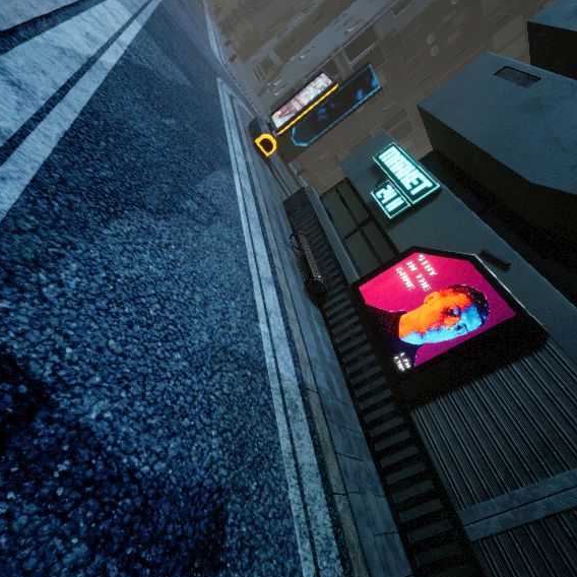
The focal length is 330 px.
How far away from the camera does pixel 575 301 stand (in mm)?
5366

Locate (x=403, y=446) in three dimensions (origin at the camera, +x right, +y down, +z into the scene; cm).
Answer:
(168, 228, 474)

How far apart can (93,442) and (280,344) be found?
283cm

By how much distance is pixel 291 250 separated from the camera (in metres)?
7.60

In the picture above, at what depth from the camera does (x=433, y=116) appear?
305 inches

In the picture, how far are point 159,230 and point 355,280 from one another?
424 cm

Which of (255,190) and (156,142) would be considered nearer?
(156,142)

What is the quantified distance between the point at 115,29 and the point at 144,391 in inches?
276

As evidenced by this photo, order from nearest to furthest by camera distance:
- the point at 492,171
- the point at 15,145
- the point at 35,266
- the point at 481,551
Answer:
the point at 35,266 < the point at 15,145 < the point at 481,551 < the point at 492,171

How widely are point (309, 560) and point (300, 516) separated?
307mm

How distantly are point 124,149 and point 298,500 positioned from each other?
4.29 meters

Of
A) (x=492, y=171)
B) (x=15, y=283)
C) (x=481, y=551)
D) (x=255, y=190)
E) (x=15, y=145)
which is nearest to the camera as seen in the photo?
(x=15, y=283)

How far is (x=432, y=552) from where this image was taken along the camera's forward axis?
13.2 ft

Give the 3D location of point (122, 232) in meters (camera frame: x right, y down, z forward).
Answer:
(-1.56, -0.54, 3.12)

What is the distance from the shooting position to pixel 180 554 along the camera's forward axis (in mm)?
2010

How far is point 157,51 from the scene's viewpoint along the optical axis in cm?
768

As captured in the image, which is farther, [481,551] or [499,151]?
[499,151]

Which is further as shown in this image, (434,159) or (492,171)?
(434,159)

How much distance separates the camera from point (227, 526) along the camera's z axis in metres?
2.36

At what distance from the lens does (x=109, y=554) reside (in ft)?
5.68

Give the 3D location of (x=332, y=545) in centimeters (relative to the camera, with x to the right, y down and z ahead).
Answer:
(44, 247, 323)

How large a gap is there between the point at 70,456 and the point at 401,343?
4838 millimetres

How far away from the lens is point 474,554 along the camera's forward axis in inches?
149
